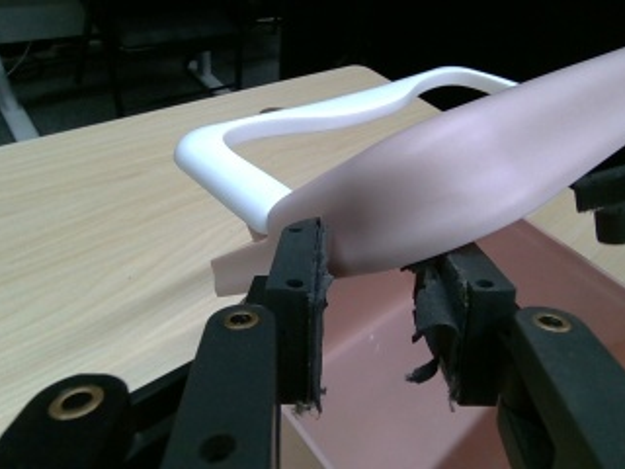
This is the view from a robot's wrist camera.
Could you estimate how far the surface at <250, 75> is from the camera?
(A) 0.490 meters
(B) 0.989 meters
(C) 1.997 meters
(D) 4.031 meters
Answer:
(C) 1.997 meters
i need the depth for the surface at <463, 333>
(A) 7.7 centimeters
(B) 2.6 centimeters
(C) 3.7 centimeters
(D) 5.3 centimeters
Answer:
(A) 7.7 centimeters
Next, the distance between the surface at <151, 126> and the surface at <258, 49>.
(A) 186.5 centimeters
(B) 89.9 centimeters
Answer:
(A) 186.5 centimeters
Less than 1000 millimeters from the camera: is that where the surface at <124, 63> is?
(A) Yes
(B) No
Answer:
(B) No
